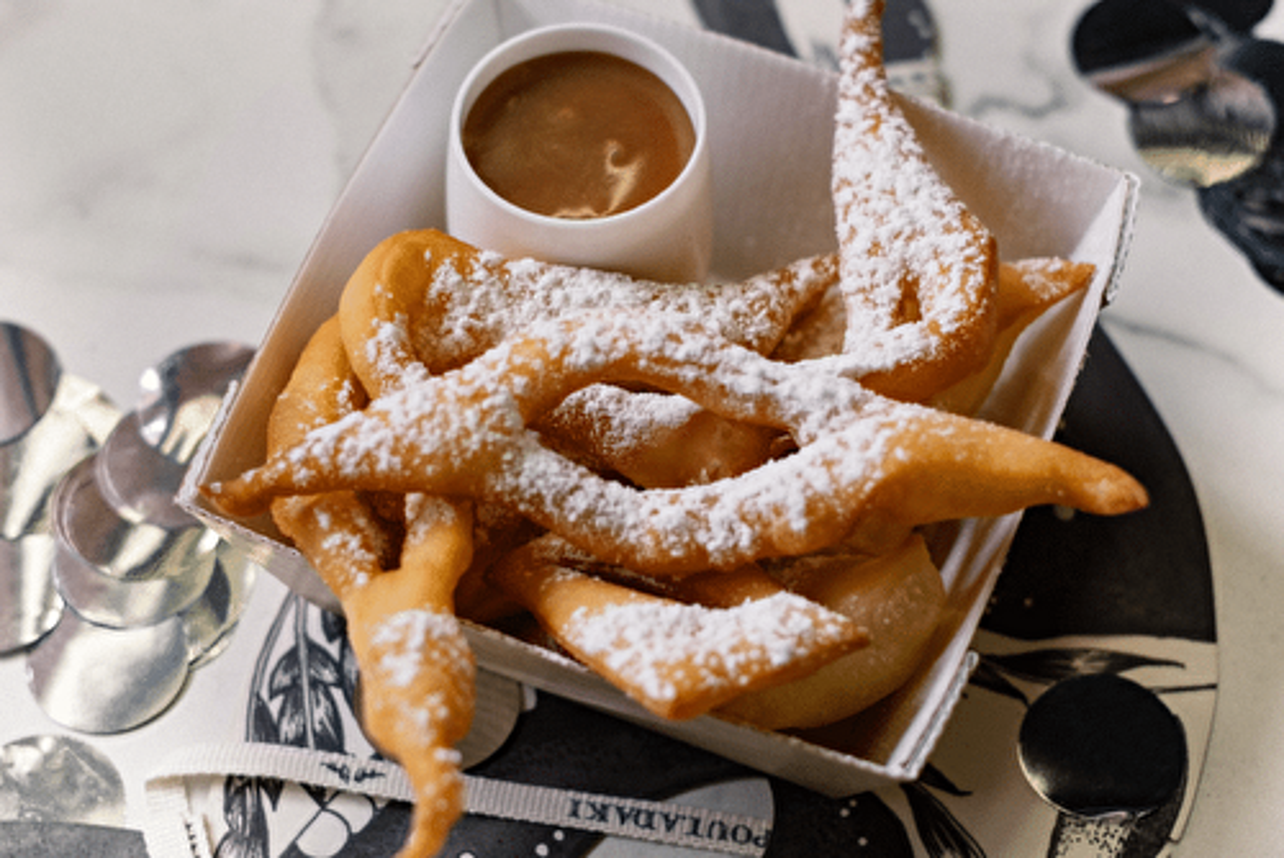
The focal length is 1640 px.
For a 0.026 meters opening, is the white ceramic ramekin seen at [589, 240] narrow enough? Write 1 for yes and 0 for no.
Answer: 0
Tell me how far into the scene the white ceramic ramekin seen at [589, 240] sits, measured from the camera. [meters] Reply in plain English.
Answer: The white ceramic ramekin seen at [589, 240] sits 0.31 meters from the camera.
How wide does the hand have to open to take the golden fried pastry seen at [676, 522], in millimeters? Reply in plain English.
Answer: The estimated width of the golden fried pastry seen at [676, 522] is 42 millimeters.
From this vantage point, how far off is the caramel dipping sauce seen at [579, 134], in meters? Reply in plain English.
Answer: The caramel dipping sauce seen at [579, 134] is at a depth of 0.32 meters.
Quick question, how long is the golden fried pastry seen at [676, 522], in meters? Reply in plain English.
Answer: The maximum extent of the golden fried pastry seen at [676, 522] is roughly 0.16 meters.
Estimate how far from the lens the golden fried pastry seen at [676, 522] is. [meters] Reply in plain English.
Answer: Relative to the camera, the golden fried pastry seen at [676, 522] sits at a depth of 0.28 meters.
